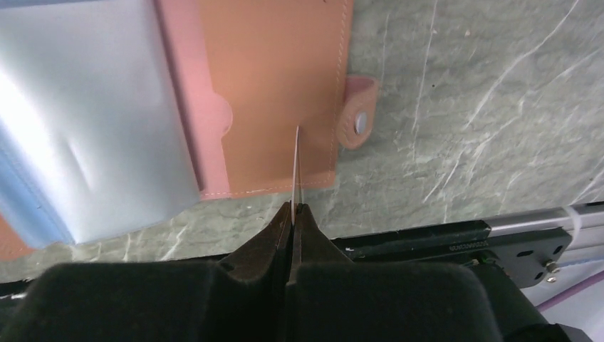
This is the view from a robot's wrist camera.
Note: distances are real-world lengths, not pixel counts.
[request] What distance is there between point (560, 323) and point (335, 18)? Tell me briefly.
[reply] About 436 mm.
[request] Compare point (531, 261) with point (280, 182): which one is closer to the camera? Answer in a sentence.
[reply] Point (280, 182) is closest.
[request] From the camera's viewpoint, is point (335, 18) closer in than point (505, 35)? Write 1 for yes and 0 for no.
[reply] 1
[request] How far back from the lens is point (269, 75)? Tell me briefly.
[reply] Depth: 136 mm.
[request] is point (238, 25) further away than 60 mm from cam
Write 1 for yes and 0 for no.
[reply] 1
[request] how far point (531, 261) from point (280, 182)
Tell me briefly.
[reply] About 242 mm, straight-line.
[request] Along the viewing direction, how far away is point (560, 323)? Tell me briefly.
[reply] Looks like 356 mm.
